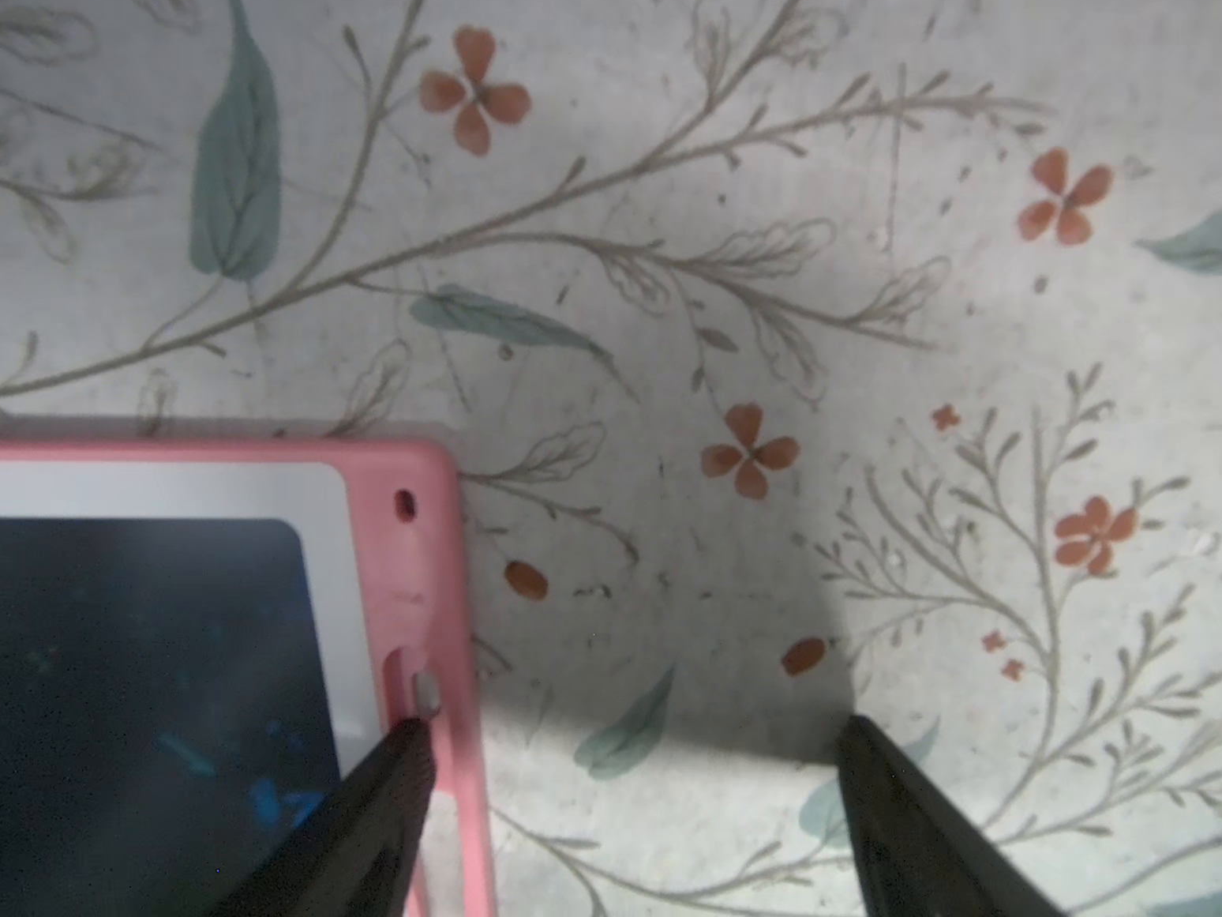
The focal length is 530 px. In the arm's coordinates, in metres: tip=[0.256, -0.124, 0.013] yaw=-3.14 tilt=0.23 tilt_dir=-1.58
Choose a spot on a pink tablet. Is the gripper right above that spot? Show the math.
Pink tablet: at (166, 625)
Going straight down, the gripper lands at: (631, 742)
Offset right in the image ≈ -0.078 m
Offset up in the image ≈ 0.024 m
Image right, in the arm's axes = (cos(yaw), sin(yaw)) = (cos(-3.14), sin(-3.14)) = (-1.000, -0.002)
Image up, in the arm's axes = (-sin(yaw), cos(yaw)) = (0.002, -1.000)
Move = offset right × image right + offset up × image up = -0.078 × (-1.000, -0.002) + 0.024 × (0.002, -1.000) = (0.078, -0.024) m
New position = tip + move = (0.256, -0.124) + (0.078, -0.024) = (0.334, -0.148) m
Distance to move = √(0.078² + (-0.024)²) = 0.082 m
Lined up (within 0.02 m)? 0.082 ≥ 0.02, so no
